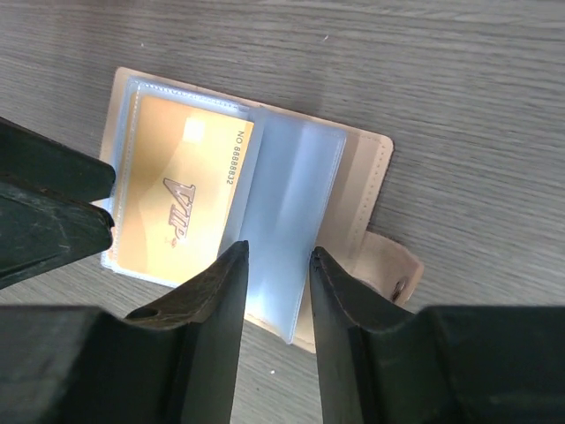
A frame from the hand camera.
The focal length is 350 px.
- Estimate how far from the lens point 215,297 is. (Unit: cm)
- Around 8.9 cm.
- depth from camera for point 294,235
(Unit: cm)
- Around 15.7 cm.
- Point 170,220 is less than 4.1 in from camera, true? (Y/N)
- N.
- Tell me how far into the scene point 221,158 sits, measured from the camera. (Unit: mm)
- Around 159 mm.
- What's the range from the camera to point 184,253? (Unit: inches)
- Around 6.7 in.
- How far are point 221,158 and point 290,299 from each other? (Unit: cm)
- Around 7.3 cm.
